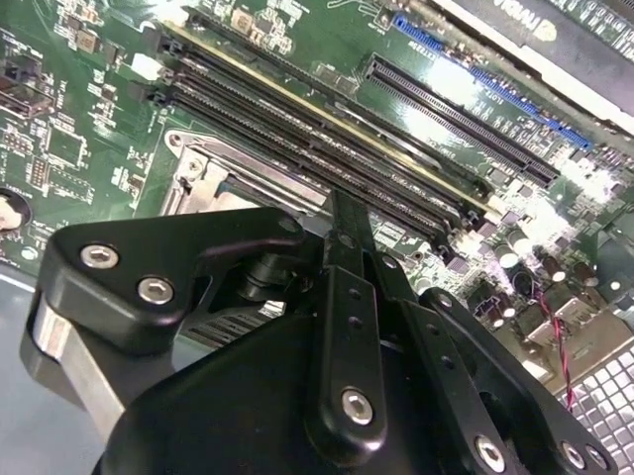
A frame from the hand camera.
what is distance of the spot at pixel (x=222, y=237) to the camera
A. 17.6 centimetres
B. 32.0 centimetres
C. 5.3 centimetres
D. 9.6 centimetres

D

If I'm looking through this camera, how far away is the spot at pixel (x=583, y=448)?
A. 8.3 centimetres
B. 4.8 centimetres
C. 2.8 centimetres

A

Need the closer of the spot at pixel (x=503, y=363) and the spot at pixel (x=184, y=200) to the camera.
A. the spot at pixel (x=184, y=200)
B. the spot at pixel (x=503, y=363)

B

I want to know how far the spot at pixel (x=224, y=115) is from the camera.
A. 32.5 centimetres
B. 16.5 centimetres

B

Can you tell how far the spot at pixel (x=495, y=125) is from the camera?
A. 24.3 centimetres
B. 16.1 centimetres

B

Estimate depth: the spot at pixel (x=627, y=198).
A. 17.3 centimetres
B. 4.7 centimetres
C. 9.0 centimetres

A

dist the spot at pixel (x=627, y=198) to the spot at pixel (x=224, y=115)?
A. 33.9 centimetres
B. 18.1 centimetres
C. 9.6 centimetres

B

